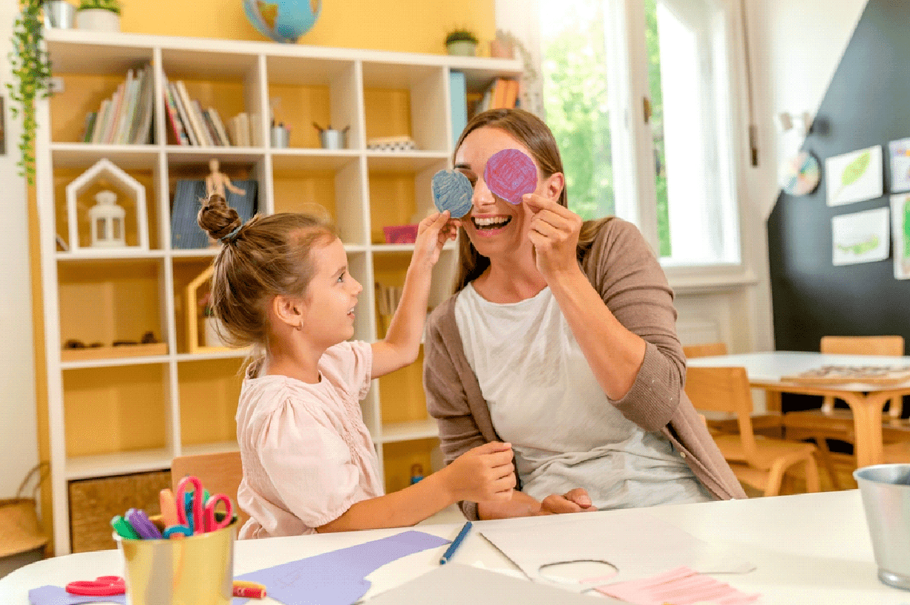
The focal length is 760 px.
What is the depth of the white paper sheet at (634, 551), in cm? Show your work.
Edge pixels: (481, 530), (752, 568)
Physical size across the view ≈ 32.6 cm
Apparent size = √((752 - 481)² + (568 - 530)²) = 274 px
Depth = focal length × physical size / apparent size = 760 × 32.6 / 274 = 90.4 cm
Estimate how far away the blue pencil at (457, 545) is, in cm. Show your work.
Edge pixels: (471, 521), (441, 564)
Physical size across the view ≈ 6.3 cm
Apparent size = √((471 - 441)² + (564 - 521)²) = 52 px
Depth = focal length × physical size / apparent size = 760 × 6.3 / 52 = 92.1 cm
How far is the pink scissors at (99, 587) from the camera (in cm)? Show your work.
Edge pixels: (65, 588), (124, 584)
Physical size across the view ≈ 6.6 cm
Apparent size = √((124 - 65)² + (588 - 584)²) = 59 px
Depth = focal length × physical size / apparent size = 760 × 6.6 / 59 = 85.0 cm
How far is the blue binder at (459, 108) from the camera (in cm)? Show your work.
Edge pixels: (452, 70), (454, 144)
Physical size across the view ≈ 34.2 cm
Apparent size = √((454 - 452)² + (144 - 70)²) = 74 px
Depth = focal length × physical size / apparent size = 760 × 34.2 / 74 = 351.2 cm
